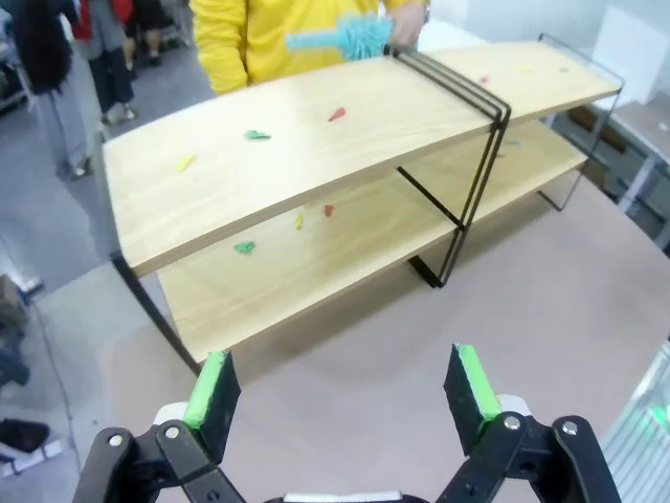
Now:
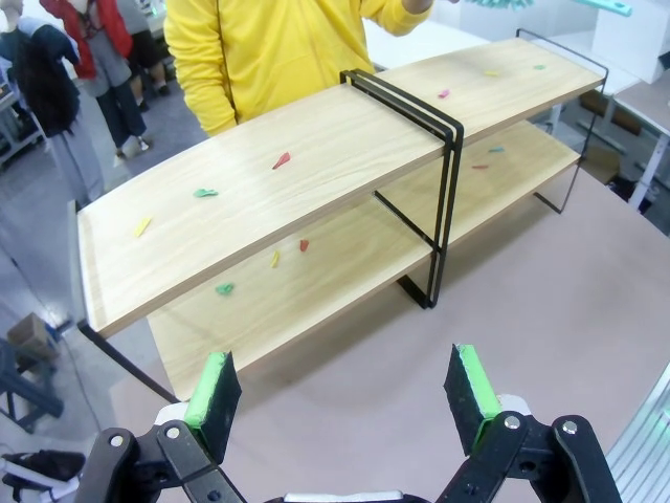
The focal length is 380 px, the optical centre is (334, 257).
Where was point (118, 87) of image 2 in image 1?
[111, 52]
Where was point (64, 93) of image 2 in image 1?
[59, 51]
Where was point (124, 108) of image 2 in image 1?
[114, 74]
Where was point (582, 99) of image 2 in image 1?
[573, 112]
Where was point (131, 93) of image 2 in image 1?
[123, 60]
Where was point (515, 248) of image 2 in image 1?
[519, 240]
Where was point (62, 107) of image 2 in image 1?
[54, 65]
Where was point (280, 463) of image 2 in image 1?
[286, 437]
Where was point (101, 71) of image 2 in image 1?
[96, 34]
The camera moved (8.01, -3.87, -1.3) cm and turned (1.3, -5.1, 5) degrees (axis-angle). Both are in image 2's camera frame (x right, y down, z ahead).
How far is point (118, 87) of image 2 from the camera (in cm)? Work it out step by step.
In image 1: (111, 52)
Lens distortion: too large to triangulate
Depth by eye ~ 225.8 cm
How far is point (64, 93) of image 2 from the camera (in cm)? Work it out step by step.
In image 1: (59, 51)
Lens distortion: too large to triangulate
Depth by eye ~ 170.8 cm
